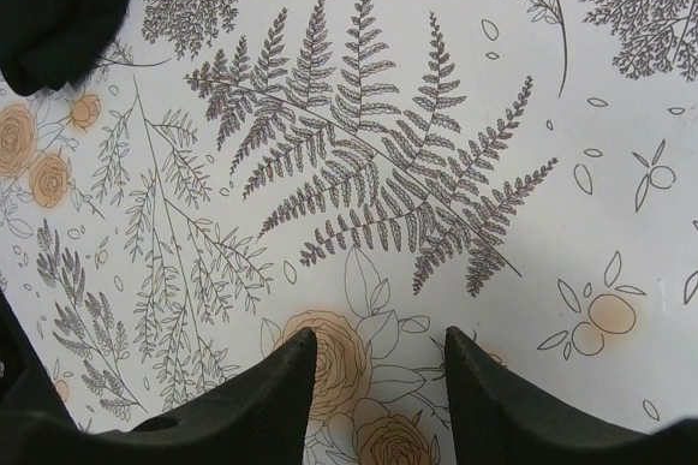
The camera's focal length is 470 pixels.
The black cloth near <55, 27>, left of the hand or right of it?
Left.
What's the distance from my viewpoint to the black cloth near <55, 27>?
21.4 centimetres.
